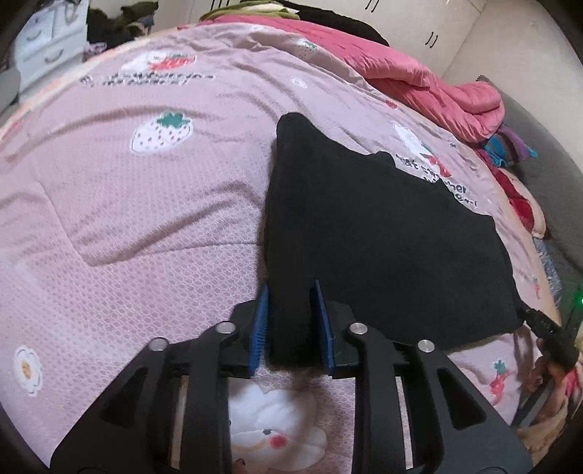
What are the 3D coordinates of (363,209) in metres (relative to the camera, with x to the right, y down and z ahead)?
(0.061, -0.019, 0.184)

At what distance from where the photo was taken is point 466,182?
42.4cm

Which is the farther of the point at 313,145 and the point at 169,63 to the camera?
the point at 169,63

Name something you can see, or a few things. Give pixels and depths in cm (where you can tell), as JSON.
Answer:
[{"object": "pink strawberry quilt", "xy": [128, 219], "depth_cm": 12.3}, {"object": "white dresser", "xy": [47, 40]}, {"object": "black garment", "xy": [383, 233], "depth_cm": 17.5}]

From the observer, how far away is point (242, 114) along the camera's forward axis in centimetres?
23.3

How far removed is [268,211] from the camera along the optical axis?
0.518ft

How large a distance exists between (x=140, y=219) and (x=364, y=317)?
162 millimetres

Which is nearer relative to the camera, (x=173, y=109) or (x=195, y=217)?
(x=195, y=217)

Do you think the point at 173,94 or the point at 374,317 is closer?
the point at 374,317

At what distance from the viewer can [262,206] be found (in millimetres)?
174

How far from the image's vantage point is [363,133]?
0.326 meters

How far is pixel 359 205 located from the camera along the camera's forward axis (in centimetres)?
18.6

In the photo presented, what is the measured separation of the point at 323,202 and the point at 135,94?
0.929 feet

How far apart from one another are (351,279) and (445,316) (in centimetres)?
9.9

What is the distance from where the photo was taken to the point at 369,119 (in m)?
0.385

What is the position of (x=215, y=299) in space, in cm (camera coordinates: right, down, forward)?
(-4.3, 3.9, 12.0)

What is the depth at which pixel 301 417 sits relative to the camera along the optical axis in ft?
0.304

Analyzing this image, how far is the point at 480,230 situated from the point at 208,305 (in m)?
0.375
